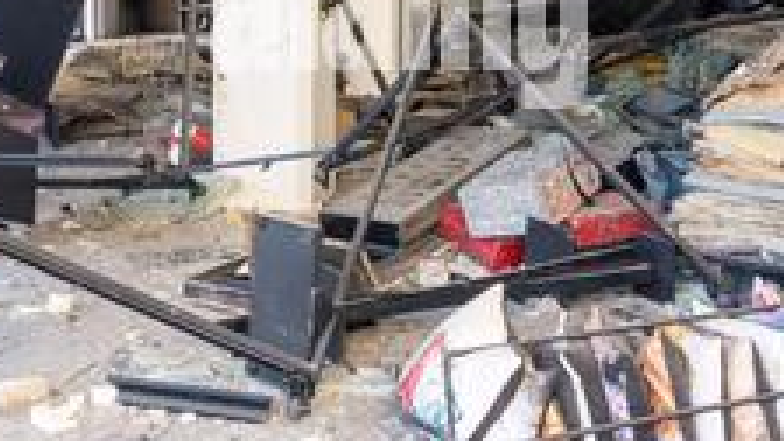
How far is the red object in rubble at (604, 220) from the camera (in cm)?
375.8
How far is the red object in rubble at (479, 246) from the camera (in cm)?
385.3
